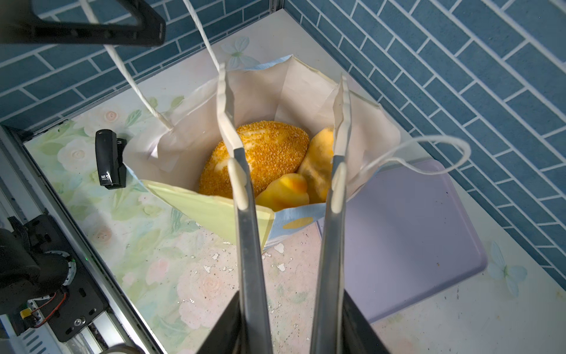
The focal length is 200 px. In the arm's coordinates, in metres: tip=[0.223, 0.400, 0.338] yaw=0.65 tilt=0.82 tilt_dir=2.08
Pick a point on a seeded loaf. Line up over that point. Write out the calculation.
Seeded loaf: at (269, 144)
Going straight down, the gripper lands at: (260, 271)
Error right in the image ≈ -0.004 m
Error up in the image ≈ 0.134 m
Image right, in the arm's axes = (cos(yaw), sin(yaw)) = (cos(0.65), sin(0.65)) = (0.796, 0.605)
Image up, in the arm's axes = (-sin(yaw), cos(yaw)) = (-0.605, 0.796)
Move = error right × image right + error up × image up = -0.004 × (0.796, 0.605) + 0.134 × (-0.605, 0.796) = (-0.084, 0.104) m
Goal = tip + move = (0.223, 0.400) + (-0.084, 0.104) = (0.139, 0.504) m
Length of the move = √((-0.084)² + 0.104²) = 0.134 m
Lined up already (within 0.02 m)? 0.134 ≥ 0.02, so no
